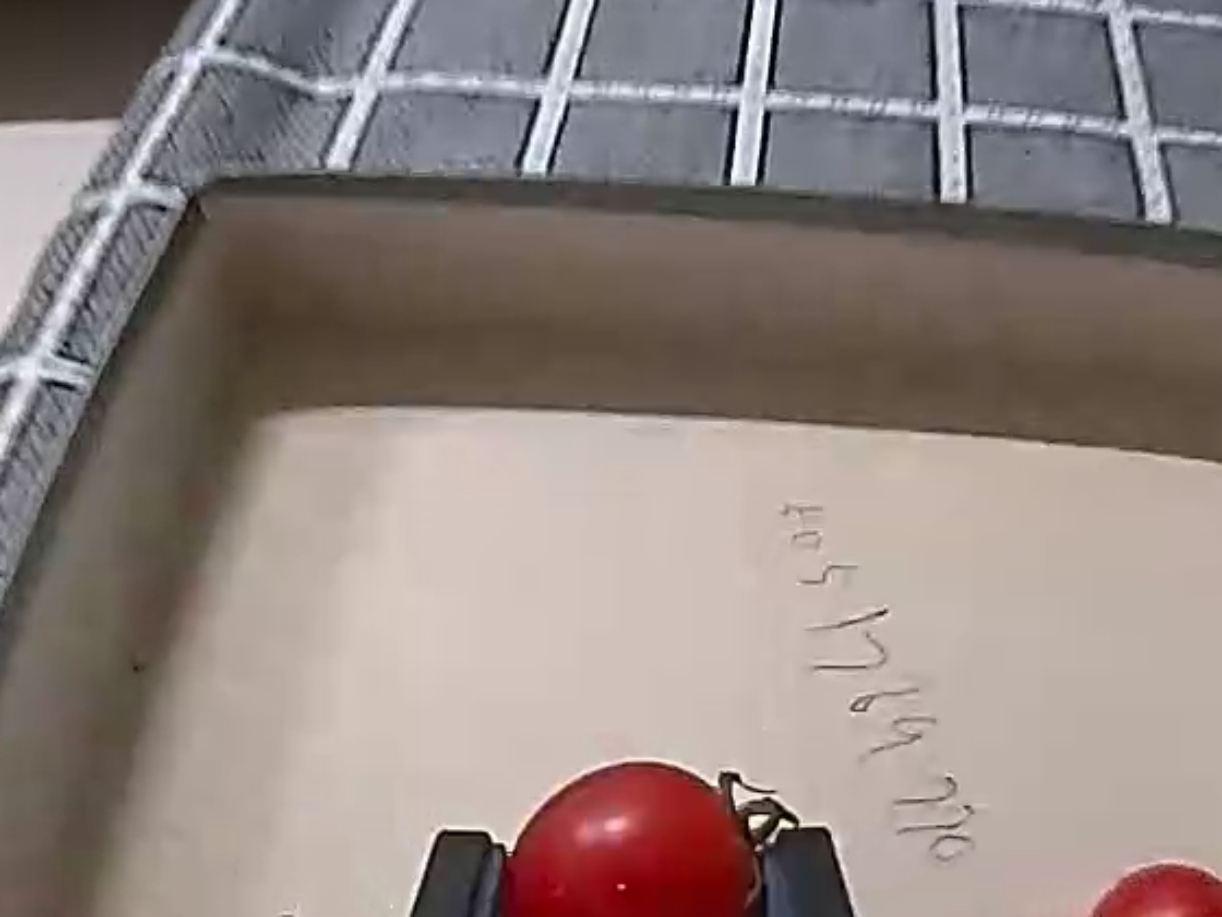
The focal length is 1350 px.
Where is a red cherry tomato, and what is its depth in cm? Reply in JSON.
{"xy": [627, 889], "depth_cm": 11.2}
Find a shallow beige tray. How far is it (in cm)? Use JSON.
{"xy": [1004, 544], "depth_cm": 19.5}
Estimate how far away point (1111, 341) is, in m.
0.20
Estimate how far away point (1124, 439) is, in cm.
20.4
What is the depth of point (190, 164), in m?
0.24
